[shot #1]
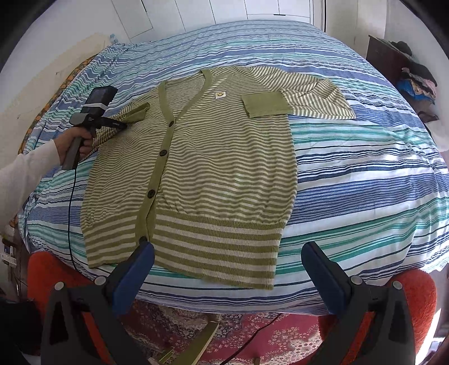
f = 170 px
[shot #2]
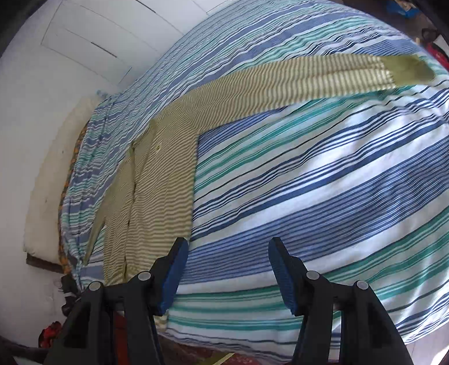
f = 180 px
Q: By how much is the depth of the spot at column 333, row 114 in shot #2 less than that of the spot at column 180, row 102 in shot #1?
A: 20.4 cm
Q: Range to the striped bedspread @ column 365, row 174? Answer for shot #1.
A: approx. 20.5 cm
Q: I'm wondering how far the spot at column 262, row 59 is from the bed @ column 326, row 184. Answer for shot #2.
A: approx. 29.9 cm
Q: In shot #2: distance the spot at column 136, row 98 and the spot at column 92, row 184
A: approx. 63.1 cm
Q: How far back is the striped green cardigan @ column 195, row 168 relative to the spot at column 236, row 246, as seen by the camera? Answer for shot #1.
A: approx. 6.9 cm
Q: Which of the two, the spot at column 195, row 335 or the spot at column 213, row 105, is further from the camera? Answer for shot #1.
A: the spot at column 195, row 335
